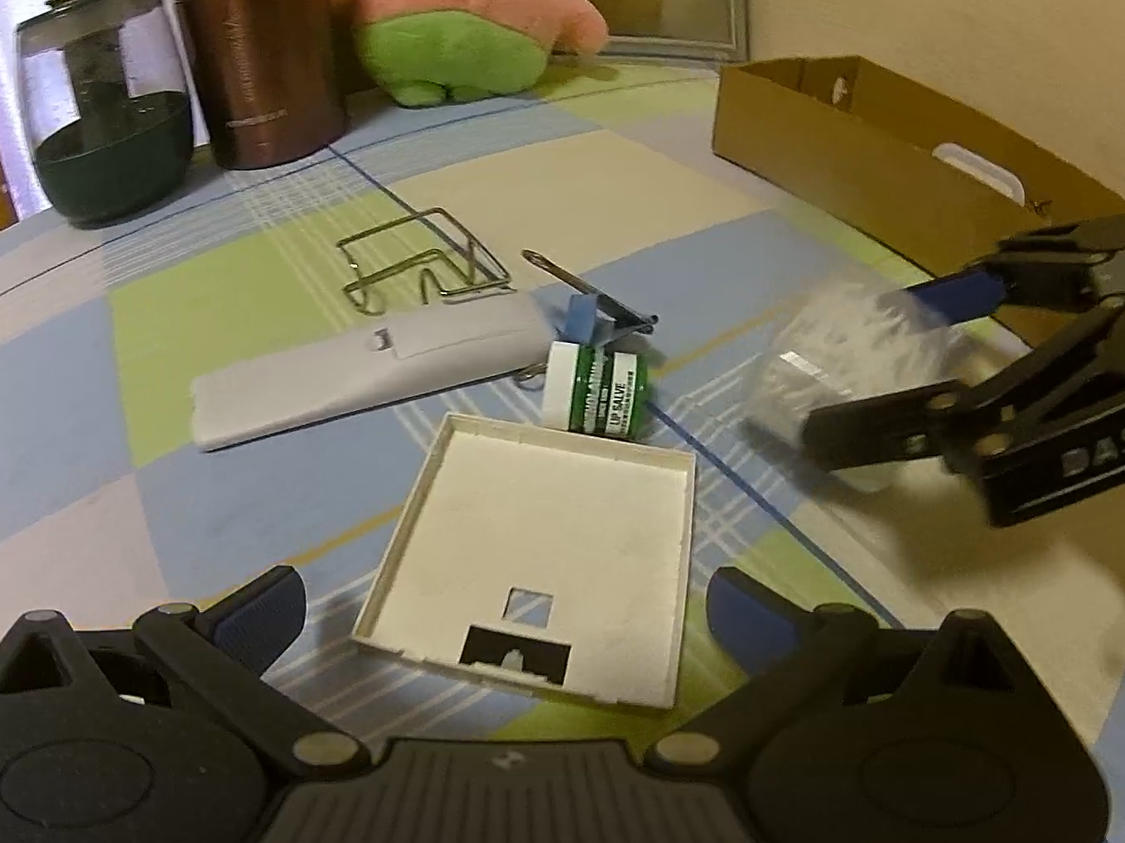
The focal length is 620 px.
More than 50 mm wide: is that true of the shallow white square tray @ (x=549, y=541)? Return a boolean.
True

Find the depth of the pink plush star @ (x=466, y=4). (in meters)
The depth is 0.368 m.

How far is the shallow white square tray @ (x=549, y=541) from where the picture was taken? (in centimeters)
Estimated at 18.2 cm.

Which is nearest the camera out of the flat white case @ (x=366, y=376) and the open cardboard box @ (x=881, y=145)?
I'd say the flat white case.

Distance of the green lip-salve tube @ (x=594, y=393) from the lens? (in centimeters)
Its depth is about 19.5 cm.

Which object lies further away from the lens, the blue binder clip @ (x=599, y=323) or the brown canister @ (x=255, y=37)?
That's the brown canister.

